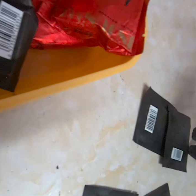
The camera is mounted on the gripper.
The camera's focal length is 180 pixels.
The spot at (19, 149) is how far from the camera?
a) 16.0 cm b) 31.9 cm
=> a)
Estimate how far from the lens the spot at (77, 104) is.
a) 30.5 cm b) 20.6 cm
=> b)
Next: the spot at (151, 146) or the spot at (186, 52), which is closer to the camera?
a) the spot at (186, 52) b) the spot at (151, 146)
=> b)
